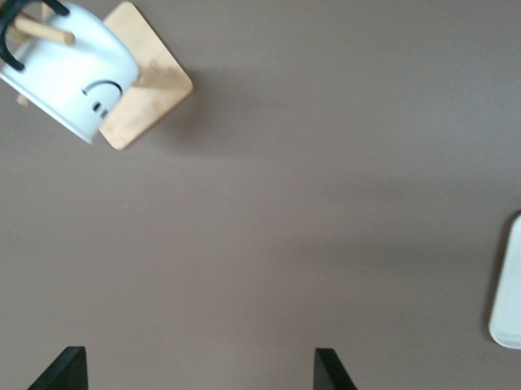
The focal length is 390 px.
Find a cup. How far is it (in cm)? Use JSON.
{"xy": [77, 82], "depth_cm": 31.2}
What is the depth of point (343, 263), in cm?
61.2
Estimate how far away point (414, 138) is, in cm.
56.6
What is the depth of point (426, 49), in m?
0.542
